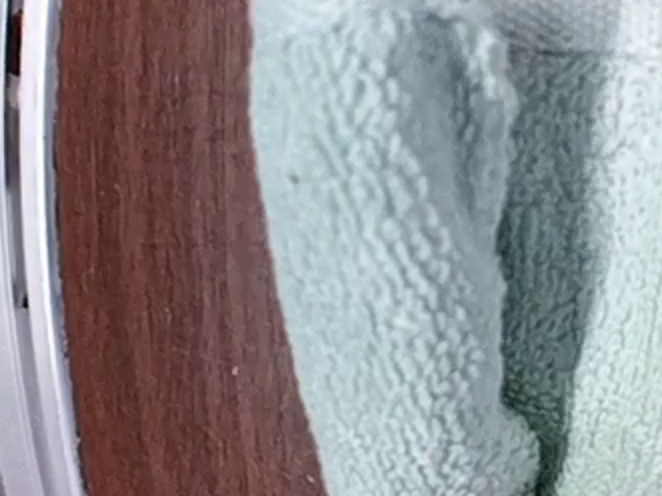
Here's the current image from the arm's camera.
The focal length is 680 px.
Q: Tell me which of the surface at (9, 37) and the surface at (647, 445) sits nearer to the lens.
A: surface at (647, 445)
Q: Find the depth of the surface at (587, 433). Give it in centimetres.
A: 7.9
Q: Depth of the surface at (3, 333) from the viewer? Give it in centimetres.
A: 16.2
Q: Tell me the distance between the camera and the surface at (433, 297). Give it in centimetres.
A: 6.5
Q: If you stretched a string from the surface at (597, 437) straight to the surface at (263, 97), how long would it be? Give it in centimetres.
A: 5.7
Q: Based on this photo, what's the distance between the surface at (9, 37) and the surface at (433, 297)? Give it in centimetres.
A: 12.6
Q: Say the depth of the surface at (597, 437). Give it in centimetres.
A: 7.8
